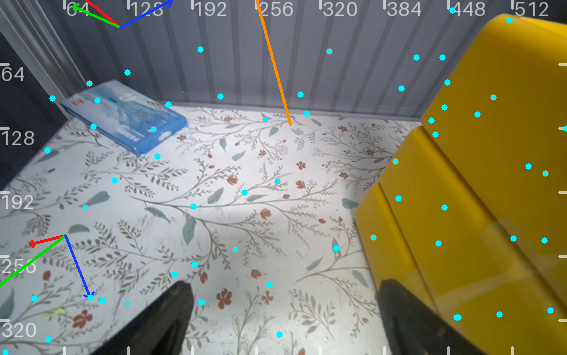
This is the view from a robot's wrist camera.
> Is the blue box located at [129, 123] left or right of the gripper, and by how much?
About 0.254m left, I think.
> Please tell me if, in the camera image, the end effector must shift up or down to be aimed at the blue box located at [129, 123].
Move up in the image.
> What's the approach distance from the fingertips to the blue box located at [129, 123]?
0.269m or so.
